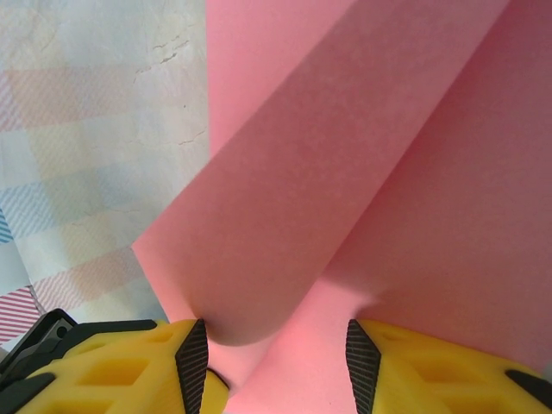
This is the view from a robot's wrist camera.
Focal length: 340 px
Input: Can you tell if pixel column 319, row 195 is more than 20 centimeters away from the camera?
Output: No.
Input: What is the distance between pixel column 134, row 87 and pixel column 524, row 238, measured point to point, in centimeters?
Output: 13.0 centimeters.
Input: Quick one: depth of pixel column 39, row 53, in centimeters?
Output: 18.5 centimeters.
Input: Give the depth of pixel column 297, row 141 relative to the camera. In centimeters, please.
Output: 6.7 centimeters.
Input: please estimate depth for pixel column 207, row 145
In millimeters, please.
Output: 110 millimeters.
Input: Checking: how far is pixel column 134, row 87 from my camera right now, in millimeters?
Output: 129 millimeters.
